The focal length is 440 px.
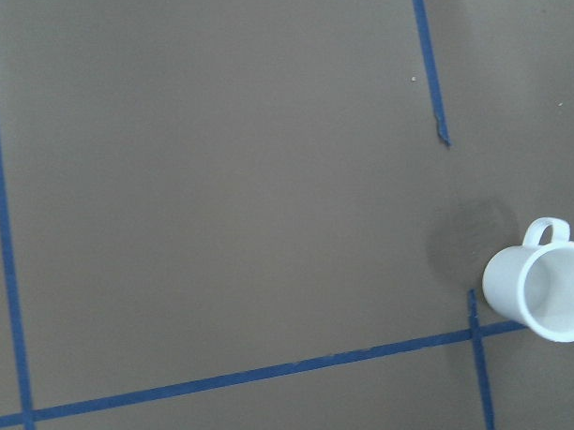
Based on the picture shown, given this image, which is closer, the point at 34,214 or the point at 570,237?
the point at 34,214

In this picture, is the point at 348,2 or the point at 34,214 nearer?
the point at 34,214

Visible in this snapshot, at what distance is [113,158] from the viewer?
37.1 cm

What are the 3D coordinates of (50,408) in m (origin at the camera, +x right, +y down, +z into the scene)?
(-0.197, 0.162, 0.361)

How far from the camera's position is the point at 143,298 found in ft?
1.214

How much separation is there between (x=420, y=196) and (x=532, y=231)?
0.101m

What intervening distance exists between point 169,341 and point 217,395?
0.061 metres

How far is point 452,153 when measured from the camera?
0.391m

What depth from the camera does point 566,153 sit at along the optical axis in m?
0.399

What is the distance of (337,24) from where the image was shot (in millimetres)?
388

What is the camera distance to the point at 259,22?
38.4cm

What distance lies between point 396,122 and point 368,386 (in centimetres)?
23.3

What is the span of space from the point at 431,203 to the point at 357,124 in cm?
9.7

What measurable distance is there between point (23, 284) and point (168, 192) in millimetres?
142

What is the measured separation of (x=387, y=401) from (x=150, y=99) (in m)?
0.331

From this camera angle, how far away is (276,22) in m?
0.385

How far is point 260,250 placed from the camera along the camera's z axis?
0.376m

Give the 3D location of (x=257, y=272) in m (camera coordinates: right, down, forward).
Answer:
(-0.025, 0.049, 0.375)

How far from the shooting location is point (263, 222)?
377mm

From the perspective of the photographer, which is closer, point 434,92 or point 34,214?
point 34,214

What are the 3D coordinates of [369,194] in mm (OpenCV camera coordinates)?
(72, -18, 384)
